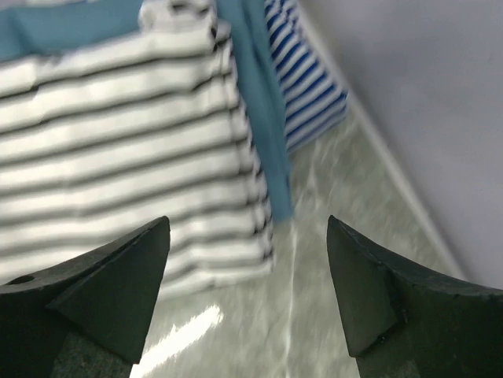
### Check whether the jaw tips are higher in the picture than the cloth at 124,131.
no

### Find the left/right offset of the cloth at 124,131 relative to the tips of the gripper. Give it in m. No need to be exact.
0.08m left

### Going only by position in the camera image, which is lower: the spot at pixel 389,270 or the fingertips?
the spot at pixel 389,270

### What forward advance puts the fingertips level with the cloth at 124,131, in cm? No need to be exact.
approximately 6cm

